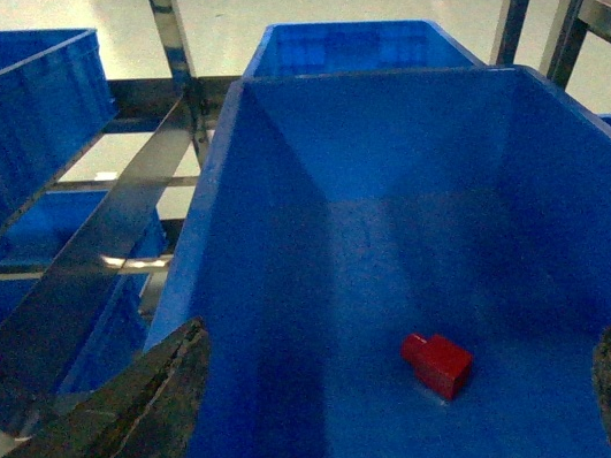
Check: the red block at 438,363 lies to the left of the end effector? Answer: No
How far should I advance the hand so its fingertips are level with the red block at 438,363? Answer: Approximately 195 millimeters
